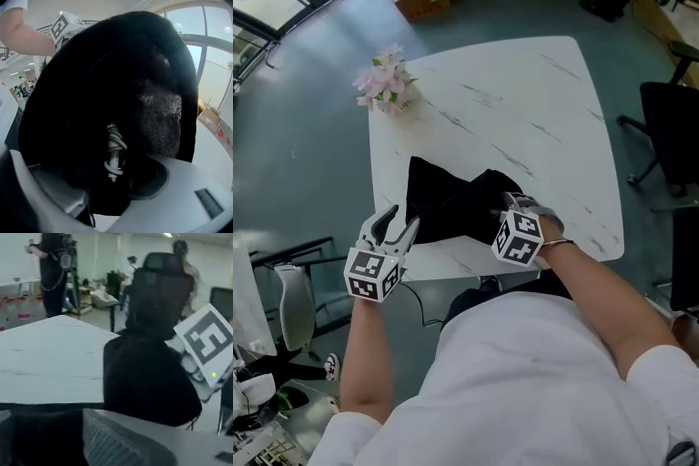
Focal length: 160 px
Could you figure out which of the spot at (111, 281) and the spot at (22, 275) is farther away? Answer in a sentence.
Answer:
I'd go with the spot at (111, 281).
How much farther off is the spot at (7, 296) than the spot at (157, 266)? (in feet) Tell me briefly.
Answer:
About 1.8 feet.
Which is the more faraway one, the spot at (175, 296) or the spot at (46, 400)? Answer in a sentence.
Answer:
The spot at (175, 296) is the more distant one.
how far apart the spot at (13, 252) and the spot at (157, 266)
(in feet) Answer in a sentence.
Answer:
The distance is about 7.5 feet.
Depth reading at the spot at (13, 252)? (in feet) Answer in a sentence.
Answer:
The depth is 6.5 feet.
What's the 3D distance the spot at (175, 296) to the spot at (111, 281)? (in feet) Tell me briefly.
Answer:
Just about 13.7 feet.
